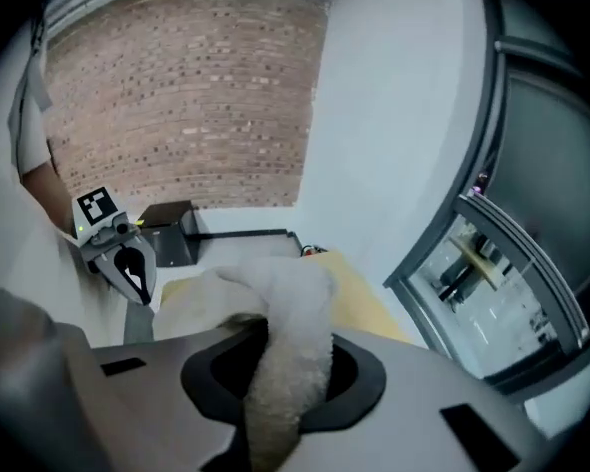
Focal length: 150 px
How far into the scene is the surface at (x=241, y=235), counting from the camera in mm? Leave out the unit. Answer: 1633
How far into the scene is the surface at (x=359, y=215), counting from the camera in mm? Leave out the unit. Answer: 767
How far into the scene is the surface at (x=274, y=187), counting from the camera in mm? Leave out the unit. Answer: 1457
